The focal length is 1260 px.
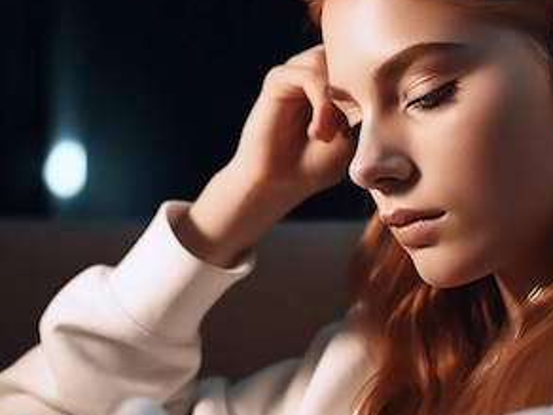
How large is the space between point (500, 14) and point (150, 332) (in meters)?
0.50

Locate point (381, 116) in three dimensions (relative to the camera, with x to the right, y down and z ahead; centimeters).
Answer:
(7, -6, 90)

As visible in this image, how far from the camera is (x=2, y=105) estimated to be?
1963 mm

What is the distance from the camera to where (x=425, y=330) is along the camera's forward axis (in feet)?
3.62

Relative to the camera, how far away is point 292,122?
48.0 inches

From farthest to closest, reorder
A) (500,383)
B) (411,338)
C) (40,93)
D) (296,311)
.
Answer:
(40,93) > (296,311) > (411,338) > (500,383)

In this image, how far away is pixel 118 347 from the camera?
1221 millimetres

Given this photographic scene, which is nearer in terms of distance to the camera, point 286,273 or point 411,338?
point 411,338

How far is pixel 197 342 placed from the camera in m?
1.24

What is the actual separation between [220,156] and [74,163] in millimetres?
223

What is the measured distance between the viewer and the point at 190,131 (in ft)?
6.46

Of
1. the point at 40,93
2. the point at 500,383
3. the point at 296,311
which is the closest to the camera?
the point at 500,383

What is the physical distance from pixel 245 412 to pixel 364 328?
0.15 meters

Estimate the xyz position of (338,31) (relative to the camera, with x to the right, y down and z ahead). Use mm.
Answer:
(45, -130, 930)

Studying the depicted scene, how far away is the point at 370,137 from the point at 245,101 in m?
1.08

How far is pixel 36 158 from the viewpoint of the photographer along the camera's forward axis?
6.48ft

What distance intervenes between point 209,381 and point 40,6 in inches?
34.7

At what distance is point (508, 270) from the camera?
3.23 feet

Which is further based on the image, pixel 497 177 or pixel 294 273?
pixel 294 273

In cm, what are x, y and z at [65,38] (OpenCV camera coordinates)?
(-32, -26, 196)

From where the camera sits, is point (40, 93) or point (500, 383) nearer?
point (500, 383)

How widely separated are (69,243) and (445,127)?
691 millimetres

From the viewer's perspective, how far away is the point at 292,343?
1.37m
